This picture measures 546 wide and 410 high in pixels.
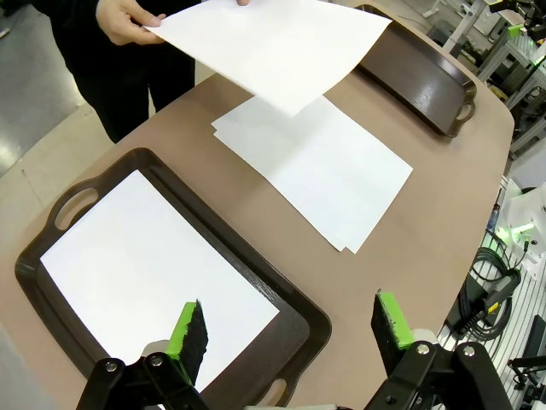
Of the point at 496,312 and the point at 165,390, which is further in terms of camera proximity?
the point at 496,312

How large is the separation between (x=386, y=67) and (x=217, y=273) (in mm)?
580

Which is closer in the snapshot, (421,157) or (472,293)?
(421,157)

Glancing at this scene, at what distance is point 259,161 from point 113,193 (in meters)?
0.23

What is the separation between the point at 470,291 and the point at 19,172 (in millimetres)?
1927

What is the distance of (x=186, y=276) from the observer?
0.40 metres

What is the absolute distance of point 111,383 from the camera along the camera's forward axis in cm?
7.7

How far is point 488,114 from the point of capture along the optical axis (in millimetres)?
670

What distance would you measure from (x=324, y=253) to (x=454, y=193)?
1.035 ft

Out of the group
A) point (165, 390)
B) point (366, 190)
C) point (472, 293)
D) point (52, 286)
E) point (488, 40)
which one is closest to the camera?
point (165, 390)

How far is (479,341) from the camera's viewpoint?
0.62 m

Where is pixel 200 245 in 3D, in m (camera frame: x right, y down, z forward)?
(-0.107, 0.036, 0.418)

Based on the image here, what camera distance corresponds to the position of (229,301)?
0.40m

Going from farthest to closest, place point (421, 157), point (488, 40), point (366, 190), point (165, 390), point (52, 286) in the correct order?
1. point (488, 40)
2. point (421, 157)
3. point (366, 190)
4. point (52, 286)
5. point (165, 390)

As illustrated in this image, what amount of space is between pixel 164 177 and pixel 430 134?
0.53 meters

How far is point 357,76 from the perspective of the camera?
23.53 inches

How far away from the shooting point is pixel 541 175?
5.131 feet

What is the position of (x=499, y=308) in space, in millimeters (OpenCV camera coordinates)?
(592, 237, 644)

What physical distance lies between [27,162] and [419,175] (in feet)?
5.61

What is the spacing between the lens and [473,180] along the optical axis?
570 mm

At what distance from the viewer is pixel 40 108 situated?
4.289ft

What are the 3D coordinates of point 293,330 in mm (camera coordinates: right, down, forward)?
(22, 153, 402)

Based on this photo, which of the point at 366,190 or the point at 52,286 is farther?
the point at 366,190
